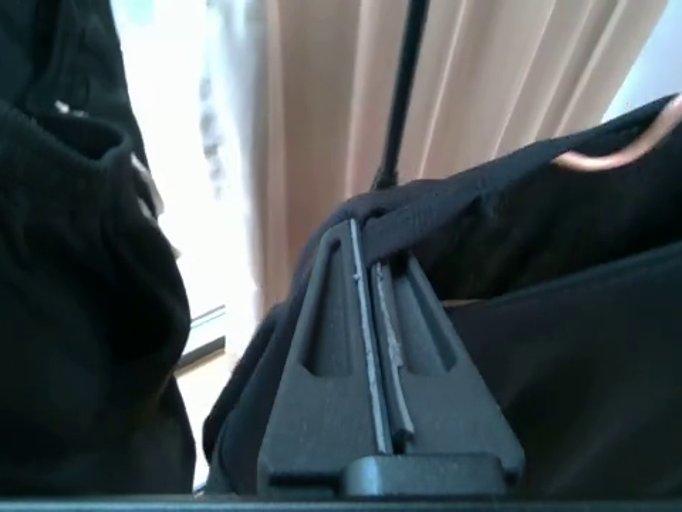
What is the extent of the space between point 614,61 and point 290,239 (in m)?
0.906

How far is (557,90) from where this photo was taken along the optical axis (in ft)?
3.442

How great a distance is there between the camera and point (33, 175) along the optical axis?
0.219 metres

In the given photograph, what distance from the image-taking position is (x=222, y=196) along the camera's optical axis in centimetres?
75.4

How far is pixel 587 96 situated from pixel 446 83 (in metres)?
0.584

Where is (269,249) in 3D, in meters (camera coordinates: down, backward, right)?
(-0.012, -0.831, -0.129)

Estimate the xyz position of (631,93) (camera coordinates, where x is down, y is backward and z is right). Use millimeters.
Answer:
(-426, -1229, 759)

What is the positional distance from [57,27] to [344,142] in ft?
1.601

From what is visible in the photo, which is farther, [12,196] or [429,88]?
[429,88]

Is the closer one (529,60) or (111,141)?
(111,141)

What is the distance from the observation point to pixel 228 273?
2.933 feet

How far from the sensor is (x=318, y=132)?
0.760 meters

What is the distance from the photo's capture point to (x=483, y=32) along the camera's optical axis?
2.704ft

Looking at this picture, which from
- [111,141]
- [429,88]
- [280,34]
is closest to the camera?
[111,141]

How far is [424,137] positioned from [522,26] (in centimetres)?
25.2

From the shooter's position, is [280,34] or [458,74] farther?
[458,74]

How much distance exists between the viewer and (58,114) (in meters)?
0.313

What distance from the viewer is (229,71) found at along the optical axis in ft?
1.970

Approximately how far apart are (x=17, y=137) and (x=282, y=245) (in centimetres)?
71.9

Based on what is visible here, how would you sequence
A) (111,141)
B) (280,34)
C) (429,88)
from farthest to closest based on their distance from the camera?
(429,88) → (280,34) → (111,141)

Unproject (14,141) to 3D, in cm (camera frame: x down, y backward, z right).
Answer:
(-5.2, -20.5, -14.8)

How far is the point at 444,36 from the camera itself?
744 millimetres

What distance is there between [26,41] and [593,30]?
1.056m
